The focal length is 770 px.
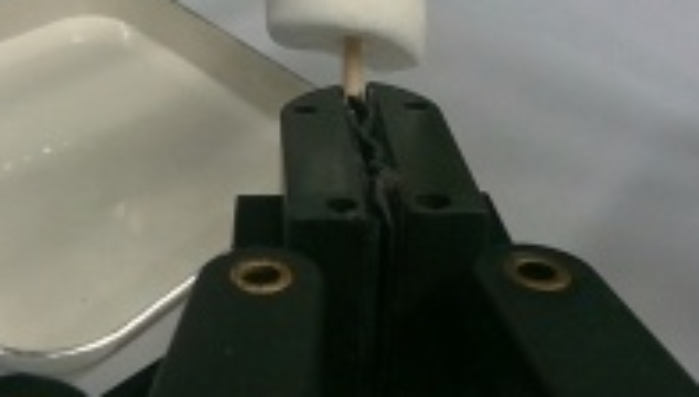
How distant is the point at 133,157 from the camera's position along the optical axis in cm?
25.8

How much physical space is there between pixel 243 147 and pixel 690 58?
259 mm

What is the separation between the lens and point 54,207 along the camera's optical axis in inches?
9.22

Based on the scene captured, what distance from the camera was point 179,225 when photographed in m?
0.241

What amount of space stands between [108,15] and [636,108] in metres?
0.239

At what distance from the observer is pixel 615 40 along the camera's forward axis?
1.327 ft

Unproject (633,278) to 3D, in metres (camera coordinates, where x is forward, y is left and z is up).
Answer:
(0.278, -0.097, -0.027)

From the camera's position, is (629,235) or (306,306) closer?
(306,306)

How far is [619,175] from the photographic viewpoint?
1.049 feet

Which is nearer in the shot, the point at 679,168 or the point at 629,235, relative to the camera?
the point at 629,235

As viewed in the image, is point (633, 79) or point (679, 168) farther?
point (633, 79)

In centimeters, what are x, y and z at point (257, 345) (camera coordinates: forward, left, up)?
(6.4, 0.8, -1.2)

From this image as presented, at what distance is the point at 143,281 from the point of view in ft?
0.730

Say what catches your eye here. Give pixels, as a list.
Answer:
- skewer (349, 65)

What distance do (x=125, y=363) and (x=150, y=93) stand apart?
117mm

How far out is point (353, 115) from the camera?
4.10 inches

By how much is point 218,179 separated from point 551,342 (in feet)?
0.670

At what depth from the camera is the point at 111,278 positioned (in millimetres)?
220
